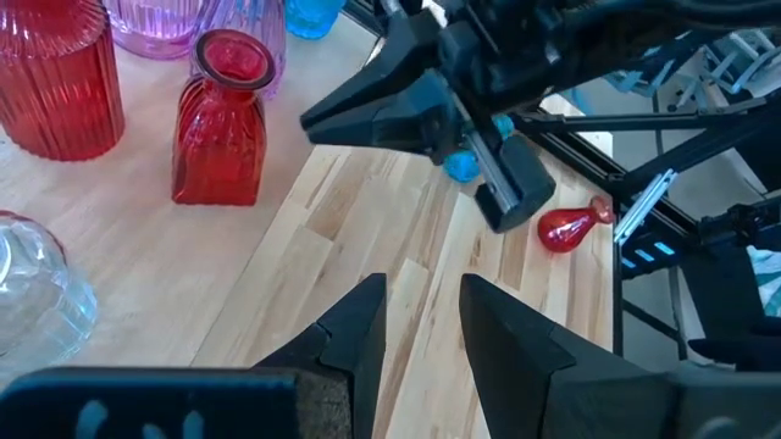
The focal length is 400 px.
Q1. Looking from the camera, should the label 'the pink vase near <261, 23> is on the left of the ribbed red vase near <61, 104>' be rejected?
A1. yes

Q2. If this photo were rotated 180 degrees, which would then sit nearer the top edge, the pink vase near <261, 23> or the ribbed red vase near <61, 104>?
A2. the ribbed red vase

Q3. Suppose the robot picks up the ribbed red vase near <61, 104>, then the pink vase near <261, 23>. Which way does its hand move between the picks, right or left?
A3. right

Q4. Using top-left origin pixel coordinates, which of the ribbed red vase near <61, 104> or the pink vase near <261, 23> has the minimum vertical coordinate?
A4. the pink vase

